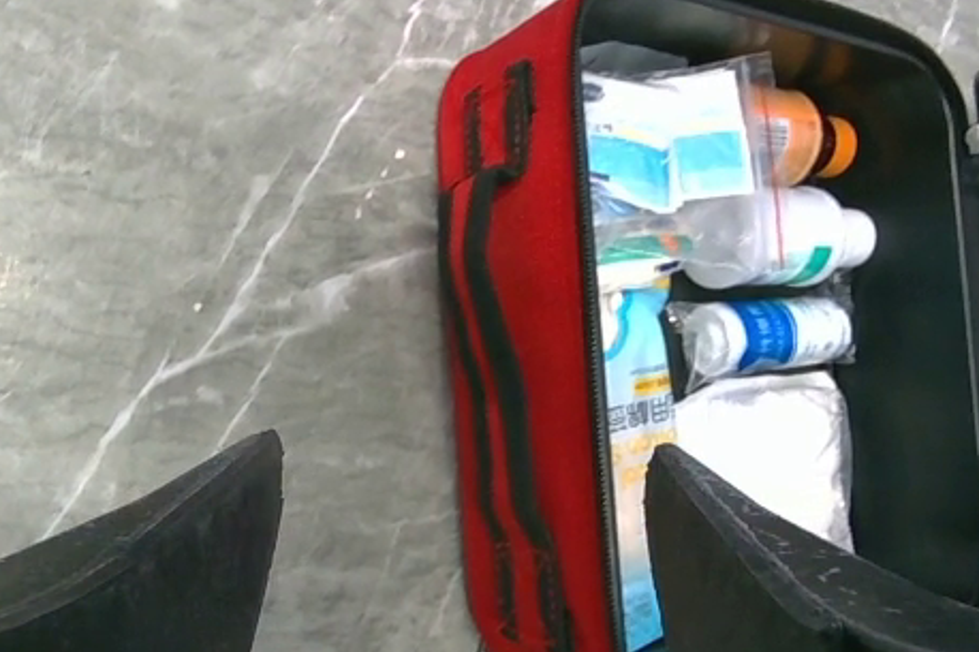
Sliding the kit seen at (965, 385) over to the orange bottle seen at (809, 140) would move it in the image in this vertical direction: up.
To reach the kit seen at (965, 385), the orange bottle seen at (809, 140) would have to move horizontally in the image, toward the right.
